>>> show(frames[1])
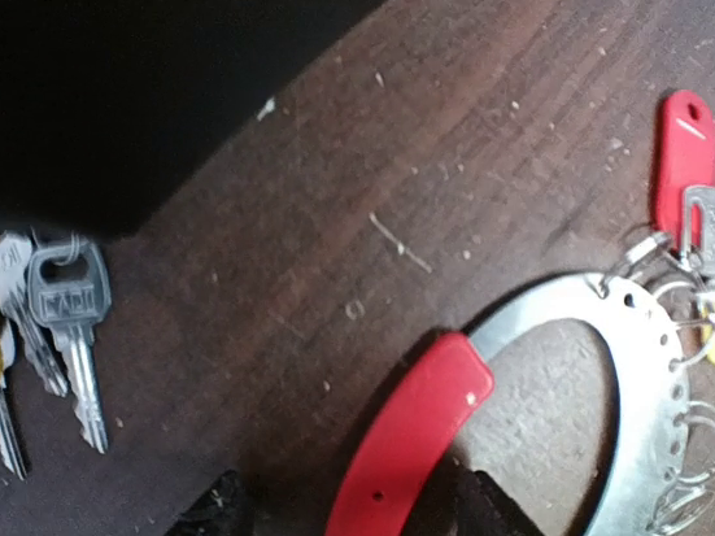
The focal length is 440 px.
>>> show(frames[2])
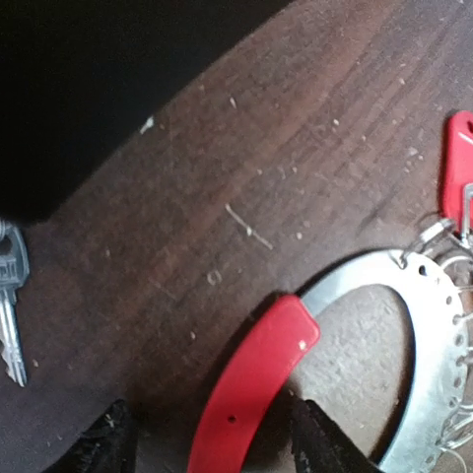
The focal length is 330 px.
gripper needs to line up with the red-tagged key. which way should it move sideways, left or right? right
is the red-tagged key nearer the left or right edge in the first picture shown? right
